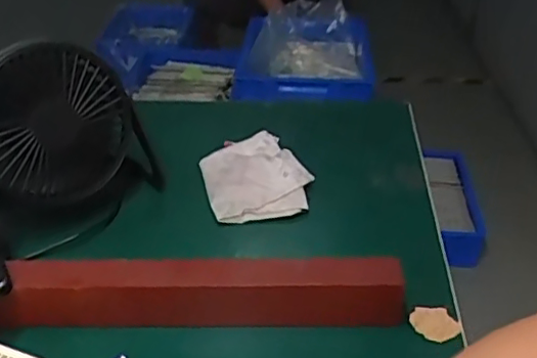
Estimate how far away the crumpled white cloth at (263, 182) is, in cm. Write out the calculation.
Opposite edges: (210, 208), (314, 176)
True size: about 9.7 cm
Apparent size = sqrt((314 - 210)^2 + (208 - 176)^2) = 109 px
Focal length: about 610 px
Distance = focal length * true size / apparent size = 610 * 9.7 / 109 = 54.3 cm
